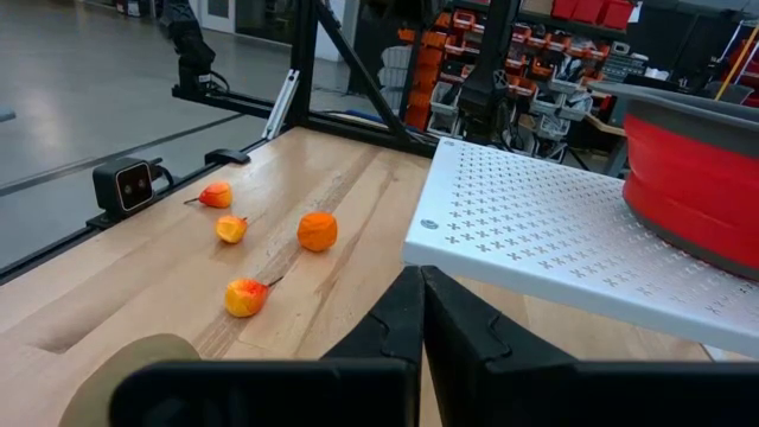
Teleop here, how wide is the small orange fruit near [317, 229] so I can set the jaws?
40 millimeters
